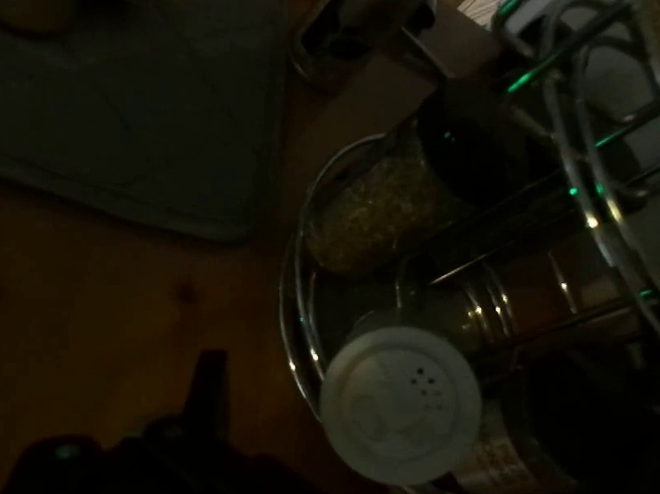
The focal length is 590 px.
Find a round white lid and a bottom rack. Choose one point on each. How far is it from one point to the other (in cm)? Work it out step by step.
Round white lid: at (400, 406), depth ≈ 17.4 cm
Bottom rack: at (290, 340), depth ≈ 23.8 cm
Gap in the image plane ≈ 3.4 cm
Depth gap = 23.8 − 17.4 = 6.4 cm
Distance = √(gap in the image plane² + depth gap²) = √(3.4² + 6.4²) = 7.2 cm
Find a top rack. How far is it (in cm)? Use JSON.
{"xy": [612, 235], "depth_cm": 14.2}
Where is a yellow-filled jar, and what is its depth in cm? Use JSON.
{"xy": [377, 214], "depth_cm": 21.5}
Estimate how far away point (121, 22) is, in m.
0.268
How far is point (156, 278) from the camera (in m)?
0.237
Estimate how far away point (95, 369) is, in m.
0.211
